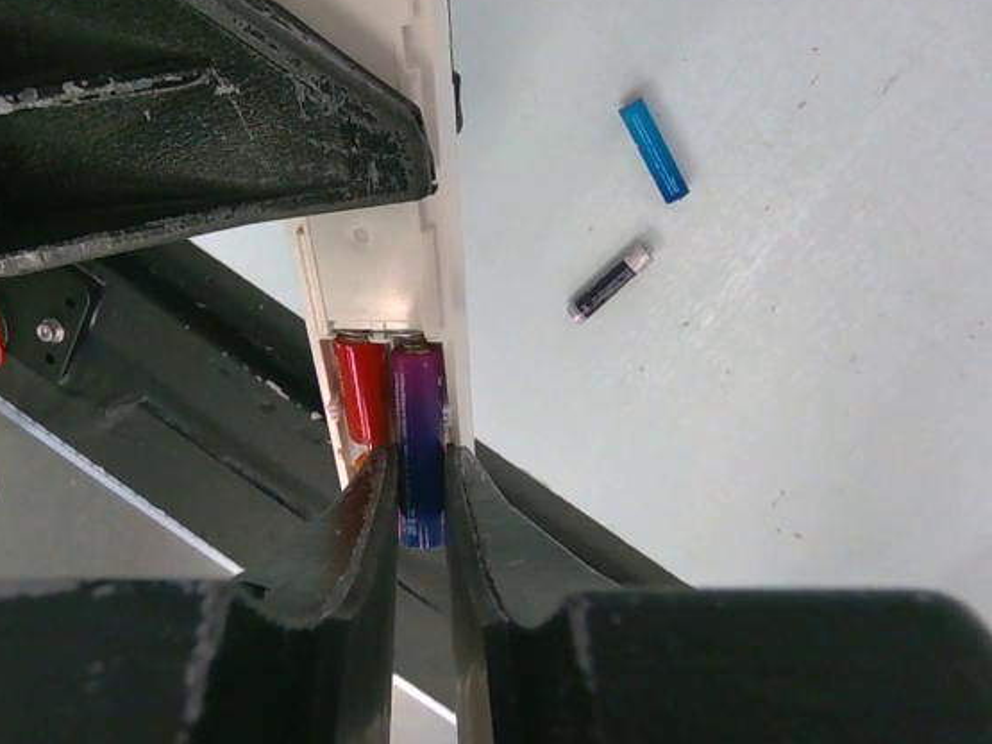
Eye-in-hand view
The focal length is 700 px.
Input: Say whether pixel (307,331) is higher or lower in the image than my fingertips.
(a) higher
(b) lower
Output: a
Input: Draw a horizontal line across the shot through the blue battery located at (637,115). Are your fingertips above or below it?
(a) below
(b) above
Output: a
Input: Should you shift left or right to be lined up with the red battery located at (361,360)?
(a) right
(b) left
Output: b
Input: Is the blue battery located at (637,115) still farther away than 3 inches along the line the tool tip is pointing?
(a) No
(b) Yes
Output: b
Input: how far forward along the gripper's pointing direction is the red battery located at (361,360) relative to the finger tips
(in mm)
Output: 8 millimetres.
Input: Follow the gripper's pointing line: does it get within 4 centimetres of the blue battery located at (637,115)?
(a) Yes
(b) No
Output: b
